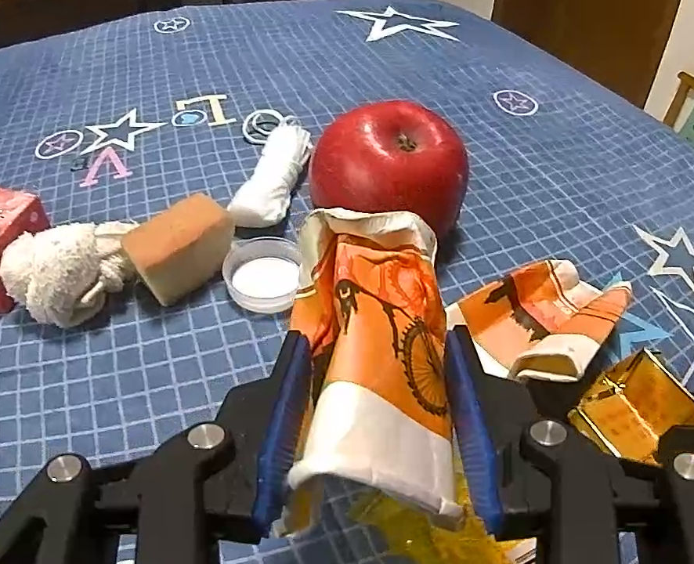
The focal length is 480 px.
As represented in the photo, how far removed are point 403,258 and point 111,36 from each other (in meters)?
0.506

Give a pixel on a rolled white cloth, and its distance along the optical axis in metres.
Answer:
[269, 182], 0.251 metres

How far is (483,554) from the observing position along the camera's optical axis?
0.136 metres

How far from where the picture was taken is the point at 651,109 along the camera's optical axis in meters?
1.390

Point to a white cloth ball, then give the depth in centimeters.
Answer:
(58, 272), 17.8 centimeters

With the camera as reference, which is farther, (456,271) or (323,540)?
(456,271)

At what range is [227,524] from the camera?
0.069 meters

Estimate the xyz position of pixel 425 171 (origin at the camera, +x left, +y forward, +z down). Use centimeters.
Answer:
(-3.4, 20.5, -4.8)

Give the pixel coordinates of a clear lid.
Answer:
(262, 272)

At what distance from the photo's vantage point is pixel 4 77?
384 millimetres

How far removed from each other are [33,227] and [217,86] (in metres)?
0.215

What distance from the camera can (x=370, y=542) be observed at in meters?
0.148

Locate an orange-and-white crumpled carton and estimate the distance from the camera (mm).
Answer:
(375,339), 109 mm

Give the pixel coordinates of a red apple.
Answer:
[388,167]

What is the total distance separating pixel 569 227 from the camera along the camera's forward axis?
0.872 ft

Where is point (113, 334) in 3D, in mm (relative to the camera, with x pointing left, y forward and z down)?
(104, 198, 26)

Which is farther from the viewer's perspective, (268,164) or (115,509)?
(268,164)

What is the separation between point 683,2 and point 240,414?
5.776ft

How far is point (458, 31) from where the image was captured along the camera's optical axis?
50.5 cm

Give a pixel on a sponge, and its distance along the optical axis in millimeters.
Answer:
[179,245], 197 millimeters

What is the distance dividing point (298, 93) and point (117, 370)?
0.861 feet

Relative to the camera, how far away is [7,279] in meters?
0.179

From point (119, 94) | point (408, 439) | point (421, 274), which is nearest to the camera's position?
point (408, 439)
